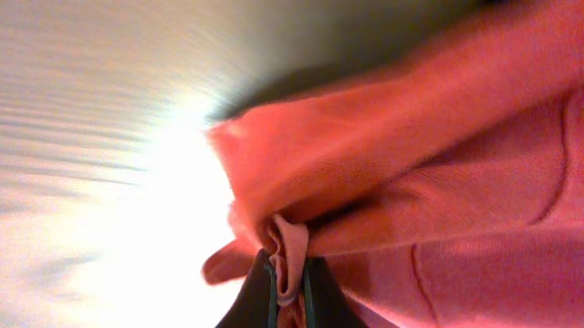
Relative to the camera, the surface at (332, 106) sits at a depth of 13.1 cm.
Checking the surface at (507, 56) against the surface at (64, 241), the one with less depth is the surface at (507, 56).
In the depth comparison of the surface at (206, 69) and the surface at (163, 309), the closer one is the surface at (206, 69).
Along the camera's viewing axis, the surface at (477, 240) is 14.2 cm out.
